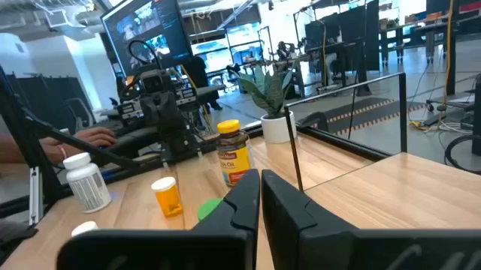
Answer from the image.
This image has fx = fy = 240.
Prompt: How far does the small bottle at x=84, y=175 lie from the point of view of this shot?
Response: 52.9 centimeters

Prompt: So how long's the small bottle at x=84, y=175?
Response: 13.7 centimeters

